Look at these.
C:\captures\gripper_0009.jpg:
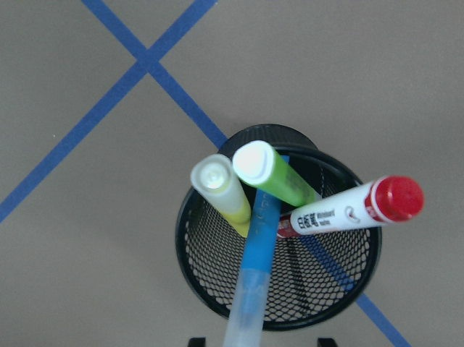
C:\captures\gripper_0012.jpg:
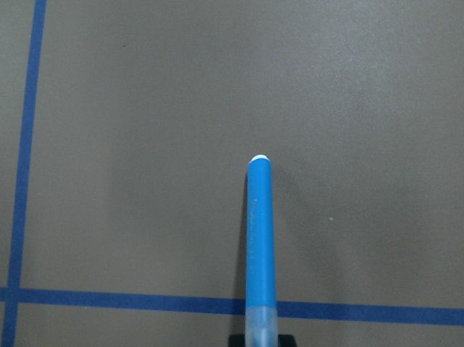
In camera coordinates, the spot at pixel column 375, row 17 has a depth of 233 millimetres.
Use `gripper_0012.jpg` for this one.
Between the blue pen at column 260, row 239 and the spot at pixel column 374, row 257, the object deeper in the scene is the spot at pixel column 374, row 257.
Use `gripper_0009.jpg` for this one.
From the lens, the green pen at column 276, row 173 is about 122 millimetres away.
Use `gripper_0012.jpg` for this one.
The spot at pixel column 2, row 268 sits 241 millimetres from the camera.
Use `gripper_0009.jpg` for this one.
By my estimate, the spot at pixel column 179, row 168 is 239 millimetres from the camera.
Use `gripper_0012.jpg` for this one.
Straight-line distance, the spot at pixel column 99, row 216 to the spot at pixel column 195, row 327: 100 millimetres.
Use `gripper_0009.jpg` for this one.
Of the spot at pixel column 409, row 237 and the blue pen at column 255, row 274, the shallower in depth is the blue pen at column 255, row 274.
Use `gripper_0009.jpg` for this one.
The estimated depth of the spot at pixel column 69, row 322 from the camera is 281 millimetres.
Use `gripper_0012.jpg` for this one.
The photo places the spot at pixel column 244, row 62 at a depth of 240 millimetres.
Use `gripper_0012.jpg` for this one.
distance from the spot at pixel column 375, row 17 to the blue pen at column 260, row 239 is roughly 178 millimetres
